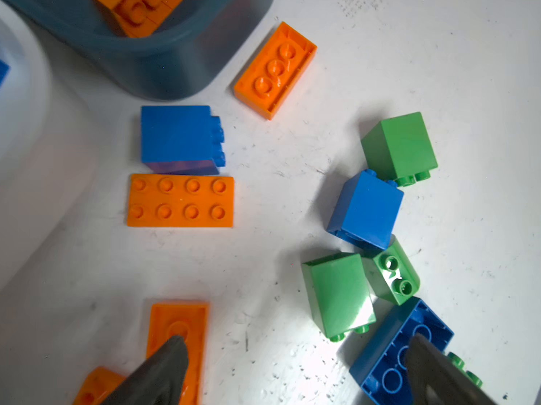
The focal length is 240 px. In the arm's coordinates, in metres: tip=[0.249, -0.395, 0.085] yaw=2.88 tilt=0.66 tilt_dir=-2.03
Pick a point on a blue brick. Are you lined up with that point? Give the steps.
Blue brick: at (379, 372)
Where the gripper would land, going straight down: (276, 307)
Offset right in the picture ≈ 0.062 m
Offset up in the picture ≈ -0.035 m
Picture right, in the arm's axes = (cos(yaw), sin(yaw)) = (cos(2.88), sin(2.88)) = (-0.966, 0.259)
Picture up, in the arm's axes = (-sin(yaw), cos(yaw)) = (-0.259, -0.966)
Move = offset right × picture right + offset up × picture up = 0.062 × (-0.966, 0.259) + (-0.035) × (-0.259, -0.966) = (-0.051, 0.050) m
Goal = tip + move = (0.249, -0.395) + (-0.051, 0.050) = (0.198, -0.345) m
Length of the move = √((-0.051)² + 0.050²) = 0.071 m
Lined up (within 0.02 m)? 0.071 ≥ 0.02, so no
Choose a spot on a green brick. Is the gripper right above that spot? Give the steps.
Green brick: at (394, 278)
Where the gripper would land, going straight down: (276, 307)
Offset right in the picture ≈ 0.070 m
Offset up in the picture ≈ 0.019 m
Picture right, in the arm's axes = (cos(yaw), sin(yaw)) = (cos(2.88), sin(2.88)) = (-0.966, 0.259)
Picture up, in the arm's axes = (-sin(yaw), cos(yaw)) = (-0.259, -0.966)
Move = offset right × picture right + offset up × picture up = 0.070 × (-0.966, 0.259) + 0.019 × (-0.259, -0.966) = (-0.073, 0.000) m
Goal = tip + move = (0.249, -0.395) + (-0.073, 0.000) = (0.176, -0.395) m
Length of the move = √((-0.073)² + 0.000²) = 0.073 m
Lined up (within 0.02 m)? 0.073 ≥ 0.02, so no
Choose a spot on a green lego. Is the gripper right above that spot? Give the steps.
Green lego: at (396, 144)
Where the gripper would land, going straight down: (276, 307)
Offset right in the picture ≈ 0.076 m
Offset up in the picture ≈ 0.099 m
Picture right, in the arm's axes = (cos(yaw), sin(yaw)) = (cos(2.88), sin(2.88)) = (-0.966, 0.259)
Picture up, in the arm's axes = (-sin(yaw), cos(yaw)) = (-0.259, -0.966)
Move = offset right × picture right + offset up × picture up = 0.076 × (-0.966, 0.259) + 0.099 × (-0.259, -0.966) = (-0.099, -0.076) m
Goal = tip + move = (0.249, -0.395) + (-0.099, -0.076) = (0.150, -0.471) m
Length of the move = √((-0.099)² + (-0.076)²) = 0.125 m
Lined up (within 0.02 m)? 0.125 ≥ 0.02, so no
